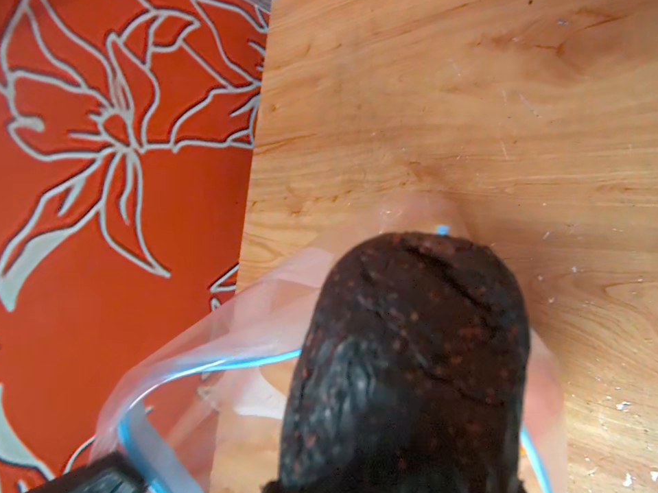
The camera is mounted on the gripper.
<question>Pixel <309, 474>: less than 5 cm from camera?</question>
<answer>no</answer>
